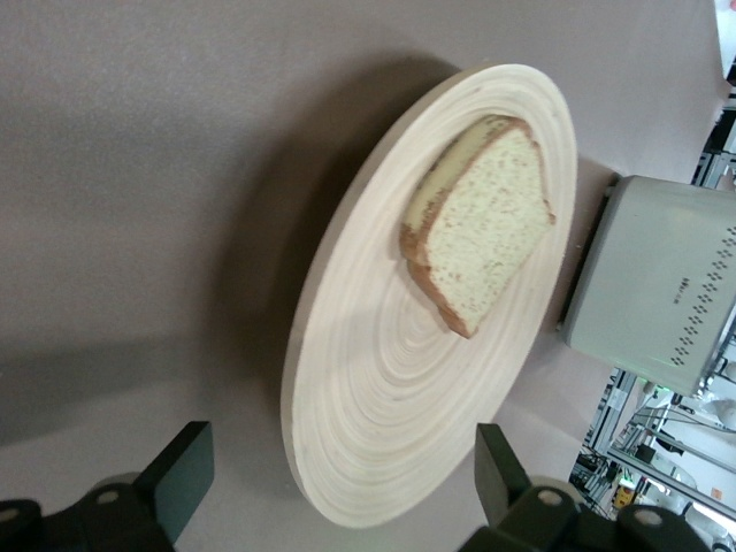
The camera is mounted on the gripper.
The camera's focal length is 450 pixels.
(1) Estimate the distance from the fingertips to the toast at pixel (483, 220). In centimeters, please. Digits only.
Solution: 15.9
